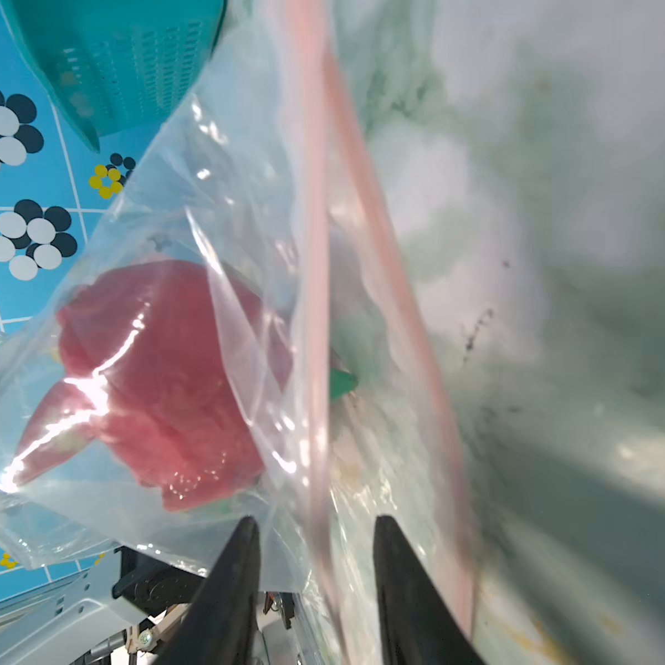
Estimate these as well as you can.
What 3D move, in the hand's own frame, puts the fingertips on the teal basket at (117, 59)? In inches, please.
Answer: Left: 4.7 in, up: 4.8 in and forward: 8.2 in.
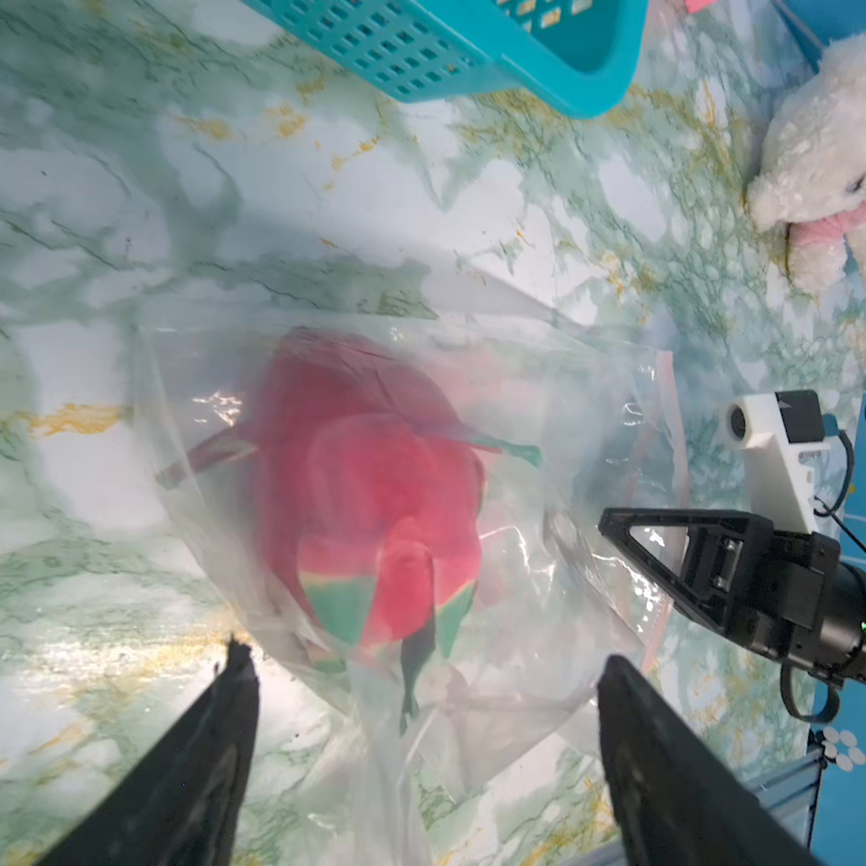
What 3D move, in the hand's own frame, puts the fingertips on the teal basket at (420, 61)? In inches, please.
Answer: Left: 0.0 in, up: 4.5 in and forward: 6.4 in.
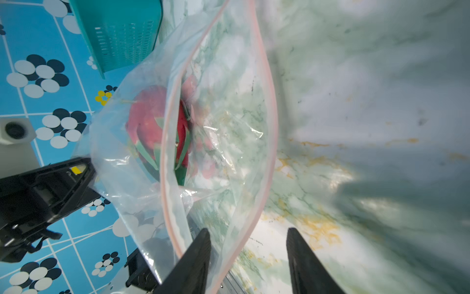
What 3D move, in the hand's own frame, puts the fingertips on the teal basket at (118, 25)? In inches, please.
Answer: Left: 7.3 in, up: 4.9 in and forward: 8.6 in.
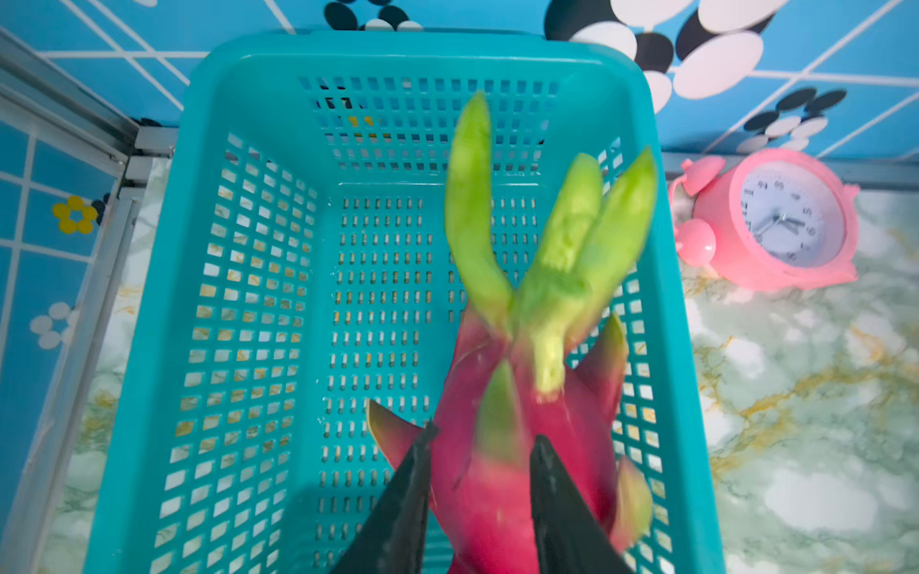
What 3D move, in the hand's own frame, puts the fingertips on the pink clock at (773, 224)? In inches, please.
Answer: Right: 9.4 in, up: 0.1 in and forward: 7.2 in.
